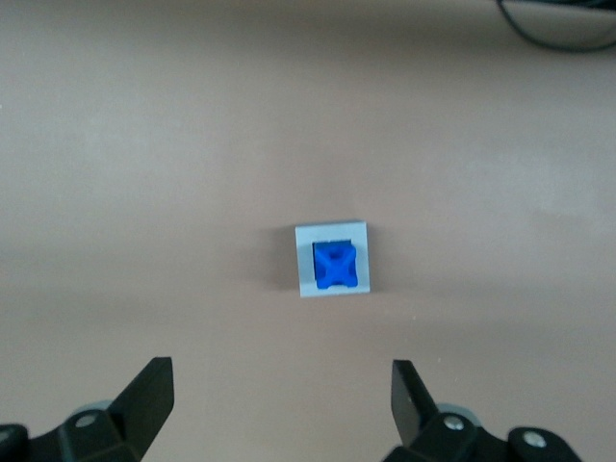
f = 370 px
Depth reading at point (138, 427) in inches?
4.4 in
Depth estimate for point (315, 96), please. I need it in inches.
21.0 in
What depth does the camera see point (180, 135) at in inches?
21.1 in
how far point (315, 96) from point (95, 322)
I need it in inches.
18.5 in
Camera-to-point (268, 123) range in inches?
21.1 in
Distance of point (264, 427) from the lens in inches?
22.5 in
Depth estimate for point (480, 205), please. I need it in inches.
21.5 in
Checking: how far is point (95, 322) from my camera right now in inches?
21.9 in
